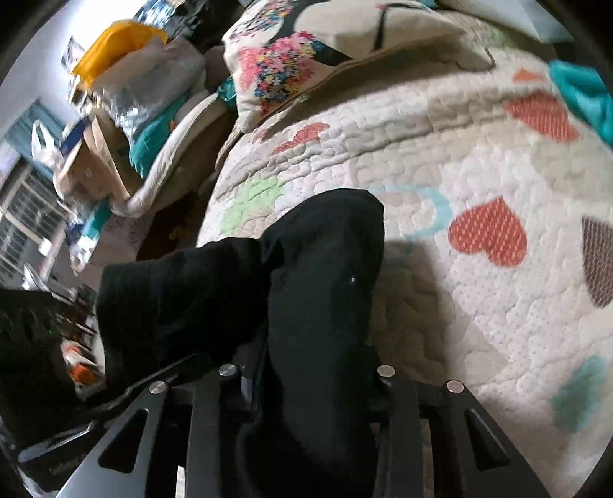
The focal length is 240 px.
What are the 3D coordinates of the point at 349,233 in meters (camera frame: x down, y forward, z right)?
(-0.015, 0.117, 0.023)

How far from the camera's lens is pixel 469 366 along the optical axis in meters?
0.106

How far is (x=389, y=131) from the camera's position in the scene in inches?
7.97

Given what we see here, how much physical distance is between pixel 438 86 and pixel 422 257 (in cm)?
24.3

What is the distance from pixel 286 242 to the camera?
12.8cm

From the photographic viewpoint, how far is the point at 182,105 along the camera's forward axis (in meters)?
0.514

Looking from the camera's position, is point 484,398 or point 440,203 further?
point 440,203

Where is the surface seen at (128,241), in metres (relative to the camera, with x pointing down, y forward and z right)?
(-0.106, 0.926, -0.860)

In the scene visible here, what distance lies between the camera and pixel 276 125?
1.139 ft

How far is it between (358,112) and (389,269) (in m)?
0.220

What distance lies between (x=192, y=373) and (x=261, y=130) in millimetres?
409

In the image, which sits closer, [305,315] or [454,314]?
[305,315]

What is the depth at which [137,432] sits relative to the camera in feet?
0.152

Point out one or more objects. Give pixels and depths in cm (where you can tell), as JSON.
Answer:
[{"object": "black pants", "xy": [322, 276], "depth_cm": 10.8}, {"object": "yellow bin", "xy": [118, 41]}, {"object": "quilt", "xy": [498, 161]}]

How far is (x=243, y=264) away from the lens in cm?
13.3

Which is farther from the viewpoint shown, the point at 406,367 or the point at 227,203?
the point at 227,203

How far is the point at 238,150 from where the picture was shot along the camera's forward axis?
398 mm
